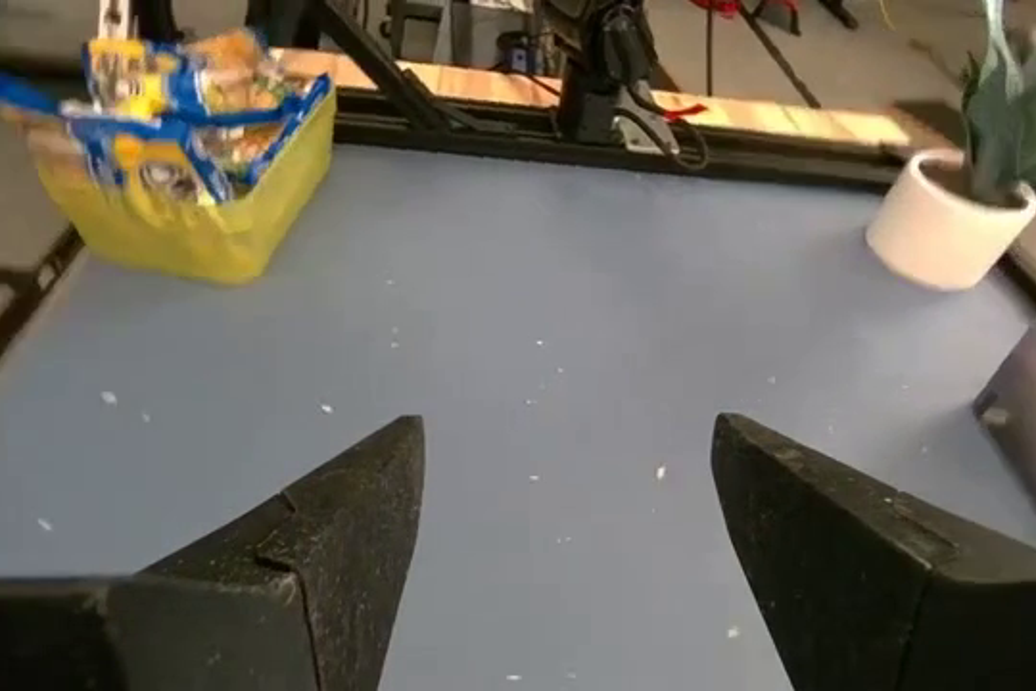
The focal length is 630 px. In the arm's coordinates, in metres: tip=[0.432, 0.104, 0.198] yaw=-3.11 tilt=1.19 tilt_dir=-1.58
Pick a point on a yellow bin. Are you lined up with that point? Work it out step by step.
Yellow bin: at (204, 212)
Spot straight below the gripper: below the picture
Offset right in the picture ≈ -0.180 m
Offset up in the picture ≈ 0.240 m
Picture right, in the arm's axes = (cos(yaw), sin(yaw)) = (cos(-3.11), sin(-3.11)) = (-1.000, -0.032)
Picture up, in the arm's axes = (-sin(yaw), cos(yaw)) = (0.032, -1.000)
Move = offset right × picture right + offset up × picture up = -0.180 × (-1.000, -0.032) + 0.240 × (0.032, -1.000) = (0.188, -0.234) m
New position = tip + move = (0.432, 0.104) + (0.188, -0.234) = (0.620, -0.130) m
Length of the move = √(0.188² + (-0.234)²) = 0.300 m
Lined up (within 0.02 m)? 0.300 ≥ 0.02, so no
